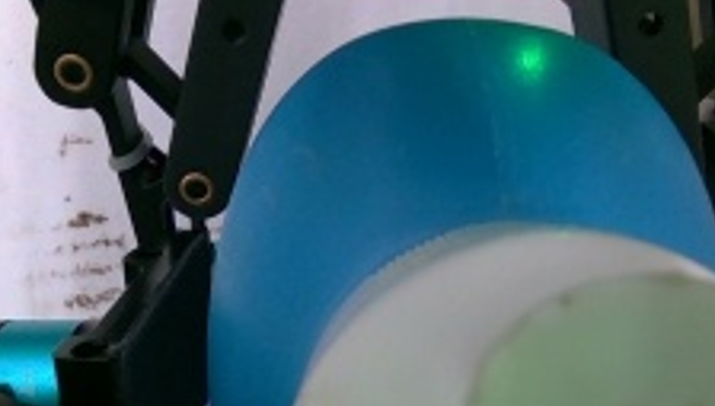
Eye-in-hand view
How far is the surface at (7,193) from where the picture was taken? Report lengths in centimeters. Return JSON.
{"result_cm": 29.6}
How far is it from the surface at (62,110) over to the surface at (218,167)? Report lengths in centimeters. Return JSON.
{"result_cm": 21.6}
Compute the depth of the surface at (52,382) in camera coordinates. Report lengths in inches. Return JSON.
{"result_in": 3.2}
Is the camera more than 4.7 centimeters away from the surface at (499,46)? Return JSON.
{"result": true}
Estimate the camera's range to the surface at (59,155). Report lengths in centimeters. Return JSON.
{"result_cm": 29.7}
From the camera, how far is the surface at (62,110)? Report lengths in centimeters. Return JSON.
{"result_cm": 30.2}
